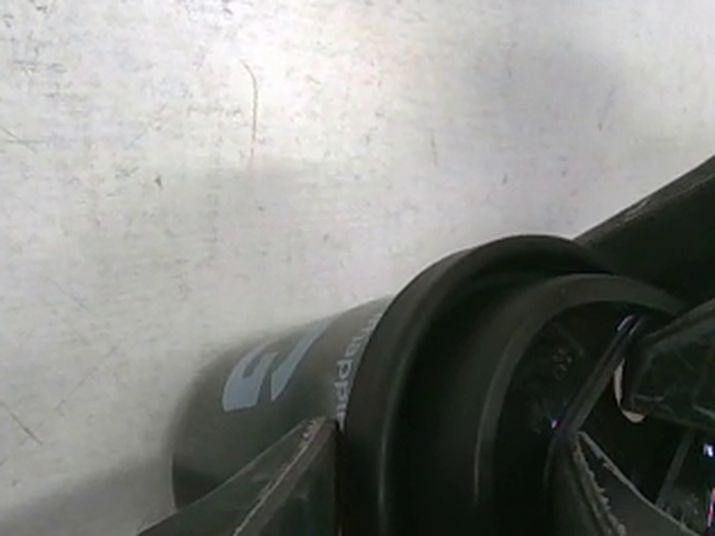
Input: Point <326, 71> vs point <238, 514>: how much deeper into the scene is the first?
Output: 16.0 cm
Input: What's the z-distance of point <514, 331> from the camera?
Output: 13.9 cm
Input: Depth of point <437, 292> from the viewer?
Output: 14.7 cm
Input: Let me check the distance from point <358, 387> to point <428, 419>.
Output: 1.3 cm
